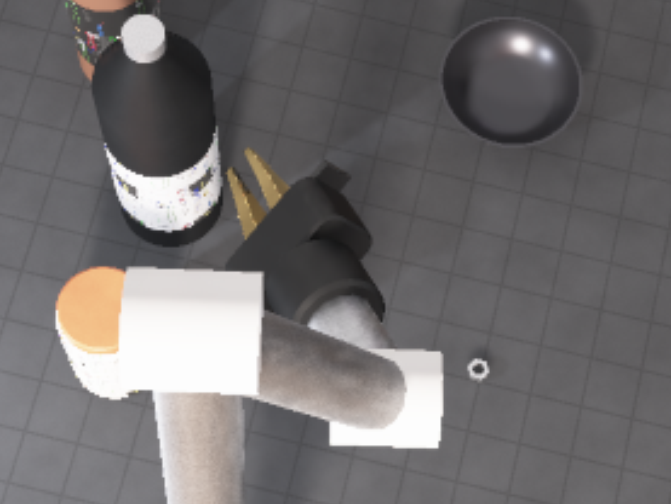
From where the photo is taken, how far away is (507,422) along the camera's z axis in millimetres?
1442

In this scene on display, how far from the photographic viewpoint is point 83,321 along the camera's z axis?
4.344 feet

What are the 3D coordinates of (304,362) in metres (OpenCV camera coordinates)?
(-0.015, 0.053, 0.835)

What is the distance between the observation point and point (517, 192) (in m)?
1.51

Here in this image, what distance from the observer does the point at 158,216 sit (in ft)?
4.66

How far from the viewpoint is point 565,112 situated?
4.977ft

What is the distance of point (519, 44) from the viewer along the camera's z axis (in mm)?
1548

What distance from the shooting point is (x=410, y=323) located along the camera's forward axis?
1470 mm

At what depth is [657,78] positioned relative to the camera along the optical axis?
5.105 ft

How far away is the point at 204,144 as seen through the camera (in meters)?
1.33
